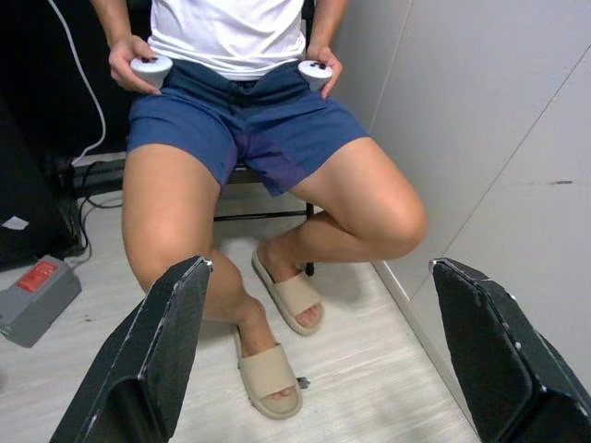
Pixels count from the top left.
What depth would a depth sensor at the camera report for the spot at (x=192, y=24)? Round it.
About 25 inches.
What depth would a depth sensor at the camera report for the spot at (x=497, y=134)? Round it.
About 25 inches.
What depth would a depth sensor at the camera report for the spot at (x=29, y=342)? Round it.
About 32 inches.
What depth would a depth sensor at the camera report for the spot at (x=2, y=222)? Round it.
About 32 inches.
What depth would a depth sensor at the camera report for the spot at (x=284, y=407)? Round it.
About 30 inches.
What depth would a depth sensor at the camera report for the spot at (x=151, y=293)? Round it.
About 3 inches.
